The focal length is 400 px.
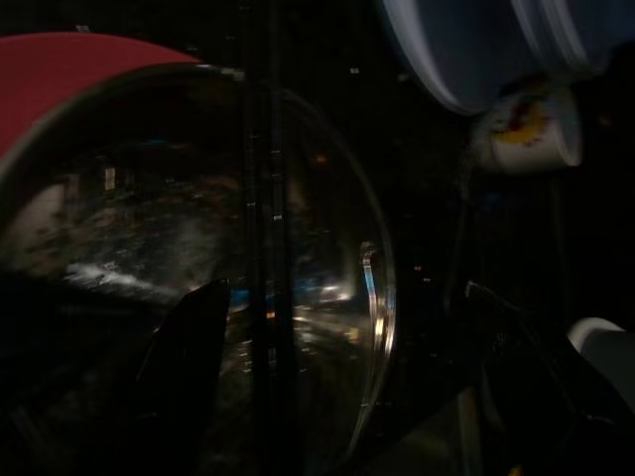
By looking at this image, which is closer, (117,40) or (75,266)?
(75,266)

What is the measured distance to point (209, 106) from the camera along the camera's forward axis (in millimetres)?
138

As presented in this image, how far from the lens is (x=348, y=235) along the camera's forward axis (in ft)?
0.698

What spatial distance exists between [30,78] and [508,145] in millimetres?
405

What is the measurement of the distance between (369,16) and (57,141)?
29.4 centimetres

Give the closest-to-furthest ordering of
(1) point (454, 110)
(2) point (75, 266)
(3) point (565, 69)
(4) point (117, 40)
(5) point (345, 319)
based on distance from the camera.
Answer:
(2) point (75, 266), (4) point (117, 40), (5) point (345, 319), (3) point (565, 69), (1) point (454, 110)

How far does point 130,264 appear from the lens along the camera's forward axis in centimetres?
13.5

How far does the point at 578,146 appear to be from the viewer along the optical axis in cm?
42.5

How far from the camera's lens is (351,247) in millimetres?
214

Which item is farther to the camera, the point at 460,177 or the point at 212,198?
the point at 460,177

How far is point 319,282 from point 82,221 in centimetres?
11.1

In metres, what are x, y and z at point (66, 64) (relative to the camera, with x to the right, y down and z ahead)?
(-0.089, -0.059, 0.144)

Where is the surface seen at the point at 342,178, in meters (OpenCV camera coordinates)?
(0.013, -0.026, 0.200)

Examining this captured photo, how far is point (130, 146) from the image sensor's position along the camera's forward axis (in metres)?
0.144

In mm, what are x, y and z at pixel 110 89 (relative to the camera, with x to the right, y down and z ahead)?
(-51, -35, 100)

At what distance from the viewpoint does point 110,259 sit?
13.0 cm

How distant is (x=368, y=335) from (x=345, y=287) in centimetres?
3.1

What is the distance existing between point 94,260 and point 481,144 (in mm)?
404

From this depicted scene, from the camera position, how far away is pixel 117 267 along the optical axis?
0.132 meters

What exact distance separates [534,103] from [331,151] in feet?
0.991

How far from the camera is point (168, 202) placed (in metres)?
0.142

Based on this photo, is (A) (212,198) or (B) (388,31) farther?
(B) (388,31)

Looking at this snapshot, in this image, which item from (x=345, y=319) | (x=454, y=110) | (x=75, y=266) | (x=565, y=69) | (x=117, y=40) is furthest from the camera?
(x=454, y=110)
